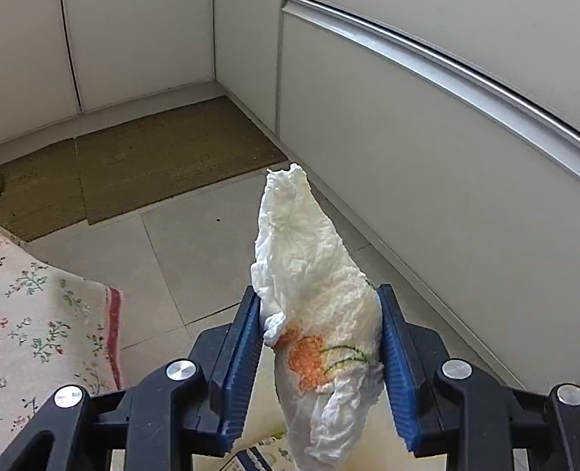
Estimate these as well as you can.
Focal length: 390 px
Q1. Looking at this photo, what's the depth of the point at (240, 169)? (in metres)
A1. 0.872 m

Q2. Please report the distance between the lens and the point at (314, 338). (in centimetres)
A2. 9.8 cm

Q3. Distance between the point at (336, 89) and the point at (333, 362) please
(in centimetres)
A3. 54.3 cm

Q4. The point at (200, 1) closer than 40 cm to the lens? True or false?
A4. false

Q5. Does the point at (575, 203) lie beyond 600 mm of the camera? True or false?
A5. false

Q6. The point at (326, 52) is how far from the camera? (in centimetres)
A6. 55.1 cm

